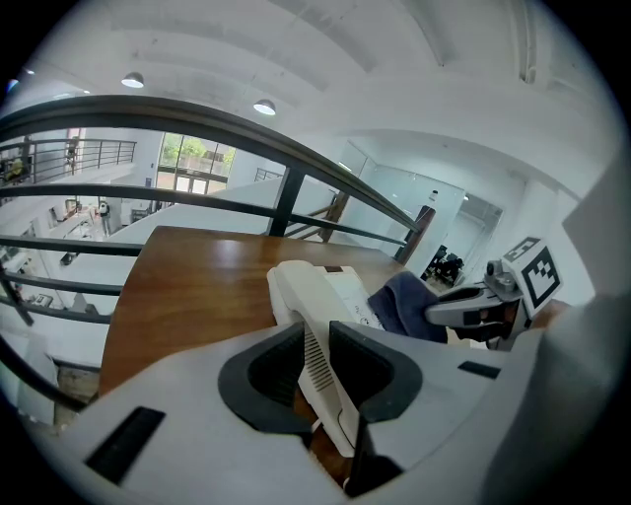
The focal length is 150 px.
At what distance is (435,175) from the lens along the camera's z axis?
3.345 metres

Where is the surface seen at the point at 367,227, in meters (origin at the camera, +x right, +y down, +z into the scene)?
(1.529, -0.827, 4.485)

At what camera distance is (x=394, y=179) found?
4.249m

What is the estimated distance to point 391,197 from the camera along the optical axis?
4.366 meters

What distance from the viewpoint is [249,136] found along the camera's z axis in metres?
0.305

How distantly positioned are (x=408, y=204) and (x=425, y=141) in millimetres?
2417

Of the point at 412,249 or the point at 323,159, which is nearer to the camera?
the point at 323,159

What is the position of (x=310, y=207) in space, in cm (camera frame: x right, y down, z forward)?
(-14.9, -83.2, 260.4)

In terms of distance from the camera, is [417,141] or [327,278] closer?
[327,278]

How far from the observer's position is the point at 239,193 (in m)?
1.817

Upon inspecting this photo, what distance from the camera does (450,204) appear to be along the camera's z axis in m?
3.266

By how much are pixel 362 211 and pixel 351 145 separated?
6.810ft

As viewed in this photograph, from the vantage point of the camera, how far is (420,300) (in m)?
0.188

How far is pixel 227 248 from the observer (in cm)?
30.4

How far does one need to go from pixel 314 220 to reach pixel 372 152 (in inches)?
197.56

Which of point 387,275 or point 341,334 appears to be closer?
point 341,334

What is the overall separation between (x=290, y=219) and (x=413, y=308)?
0.488 metres

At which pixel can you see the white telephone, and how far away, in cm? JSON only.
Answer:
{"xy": [319, 286], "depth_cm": 14.9}
